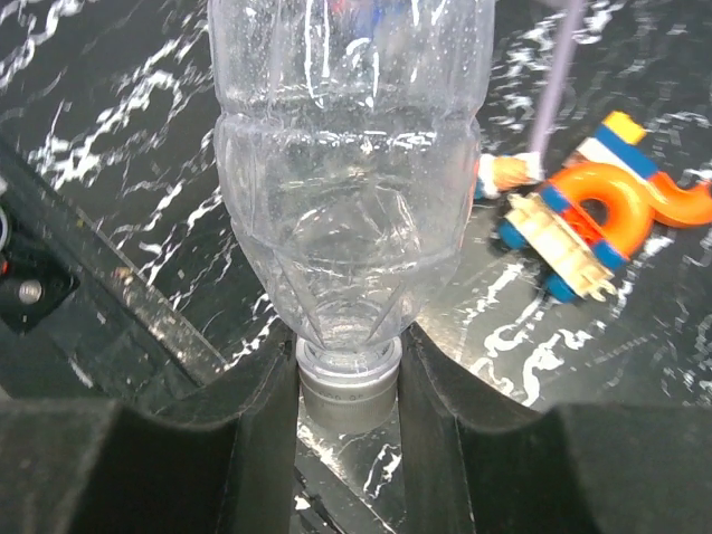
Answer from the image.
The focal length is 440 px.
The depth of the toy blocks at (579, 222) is 38.2 centimeters.
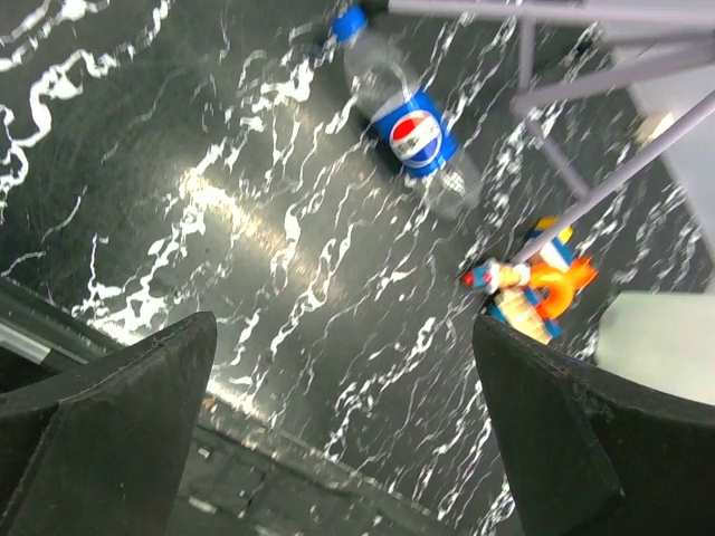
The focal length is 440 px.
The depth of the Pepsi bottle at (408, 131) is 43.2 centimeters.
